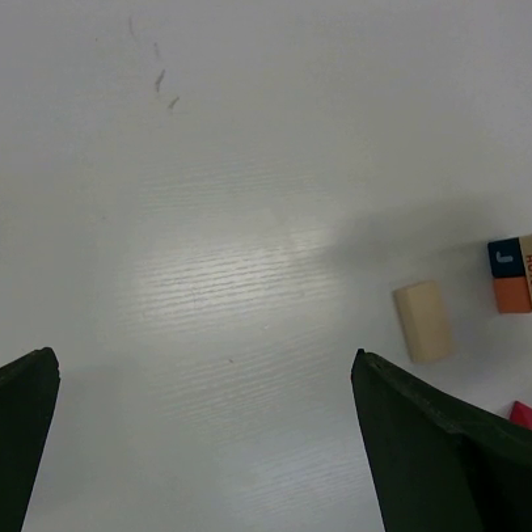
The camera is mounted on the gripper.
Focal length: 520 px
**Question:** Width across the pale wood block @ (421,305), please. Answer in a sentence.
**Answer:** The real-world width of the pale wood block @ (421,305) is close to 3.6 cm.

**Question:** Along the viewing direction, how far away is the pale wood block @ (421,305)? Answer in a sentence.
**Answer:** The pale wood block @ (421,305) has a depth from the camera of 39.0 cm.

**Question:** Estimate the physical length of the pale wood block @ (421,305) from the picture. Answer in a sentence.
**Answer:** Based on the photo, the length of the pale wood block @ (421,305) is estimated at 5.9 cm.

